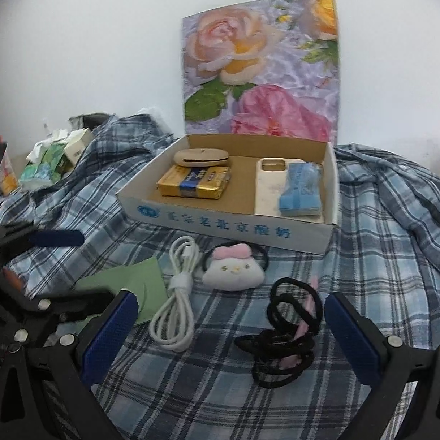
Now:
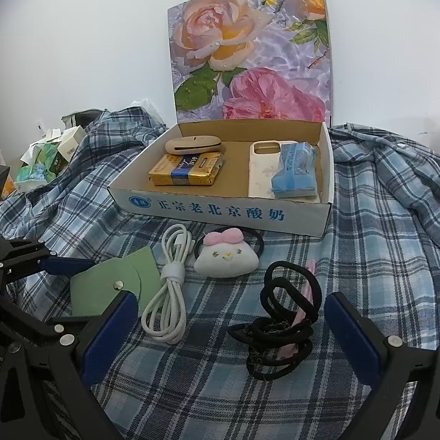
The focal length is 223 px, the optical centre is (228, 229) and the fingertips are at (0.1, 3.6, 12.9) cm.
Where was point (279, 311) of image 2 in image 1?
[283, 324]
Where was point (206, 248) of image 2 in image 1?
[215, 262]
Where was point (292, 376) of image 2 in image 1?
[293, 385]
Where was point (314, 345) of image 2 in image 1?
[315, 356]
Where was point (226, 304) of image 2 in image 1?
[232, 316]
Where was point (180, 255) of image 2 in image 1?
[188, 267]
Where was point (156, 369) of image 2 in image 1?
[163, 376]
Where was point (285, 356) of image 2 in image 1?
[288, 366]
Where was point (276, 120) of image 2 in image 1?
[283, 137]
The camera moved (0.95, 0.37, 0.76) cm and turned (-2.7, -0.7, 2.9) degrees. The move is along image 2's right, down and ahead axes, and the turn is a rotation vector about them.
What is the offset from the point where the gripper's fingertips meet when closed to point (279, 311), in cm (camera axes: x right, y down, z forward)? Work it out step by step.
In image 1: (283, 324)
Lens distortion: too large to triangulate
Estimated depth ≈ 13.6 cm
Right of the camera ≈ 3.3 cm
Down from the camera ≈ 5.4 cm
Offset = (right, down, depth) - fingertips = (3.3, 5.4, 13.6) - (0.1, 3.6, 12.9) = (3.2, 1.8, 0.7) cm
Is that point where the fingertips would close? no
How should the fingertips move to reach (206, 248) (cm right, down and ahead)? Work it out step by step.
In image 1: (215, 262)
Lens distortion: too large to triangulate
Estimated depth ≈ 16.8 cm
Right of the camera = (x - centre x) × depth / focal length = (206 - 228) × 16.8 / 223 = -1.7 cm
Down from the camera = (y - centre y) × depth / focal length = (248 - 229) × 16.8 / 223 = 1.4 cm
Offset = (right, down, depth) - fingertips = (-1.7, 1.4, 16.8) - (0.1, 3.6, 12.9) = (-1.8, -2.2, 3.9) cm
Is that point where the fingertips would close? no
